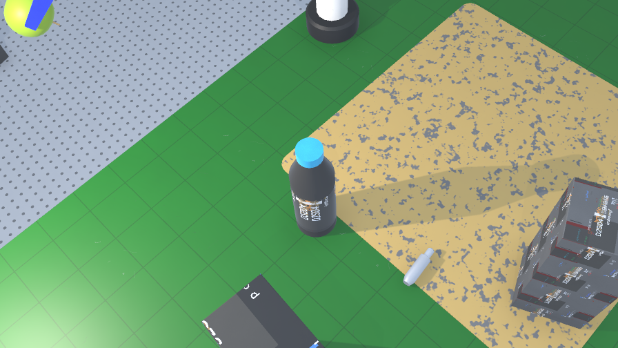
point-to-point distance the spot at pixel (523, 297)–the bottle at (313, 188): 264 mm.
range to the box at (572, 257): 545 mm.
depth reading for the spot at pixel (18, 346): 699 mm.
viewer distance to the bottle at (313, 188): 644 mm.
